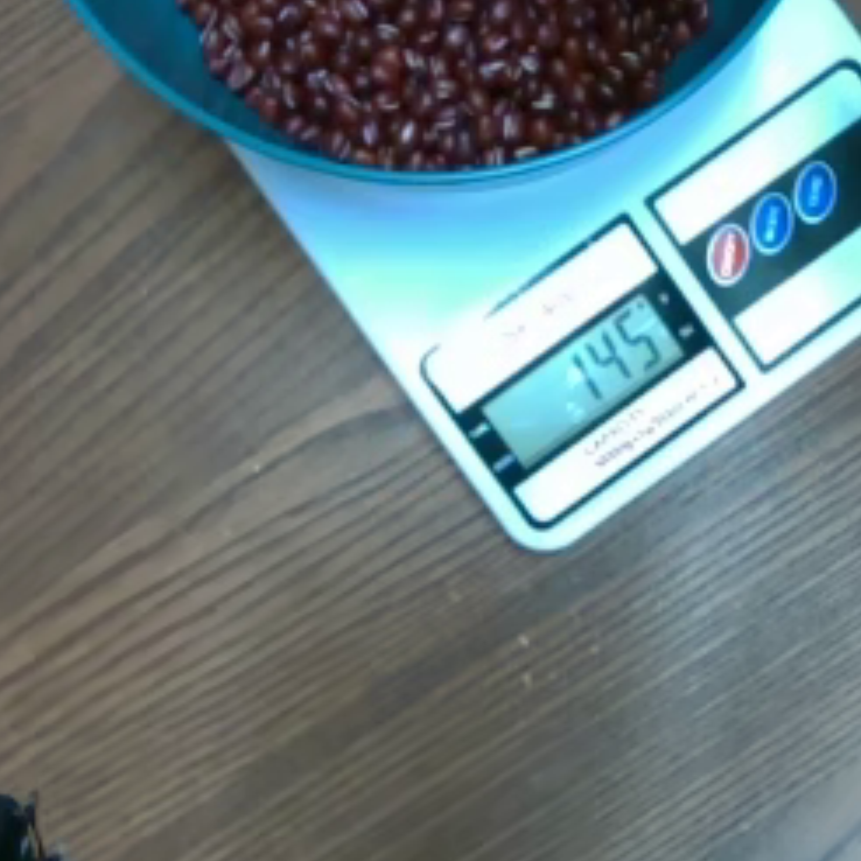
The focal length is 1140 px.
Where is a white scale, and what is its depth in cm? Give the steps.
Location: (600, 302)
Endpoints: (387, 361), (855, 29)
Size in the image = sqrt((855 - 387)^2 + (361 - 29)^2) = 574 px
Real size ≈ 15.2 cm
Distance from the camera = focal length * real size / size in the image = 1140 * 15.2 / 574 = 30.2 cm
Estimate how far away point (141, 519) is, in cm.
31.5
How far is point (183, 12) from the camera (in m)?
0.27
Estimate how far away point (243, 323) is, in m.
0.32
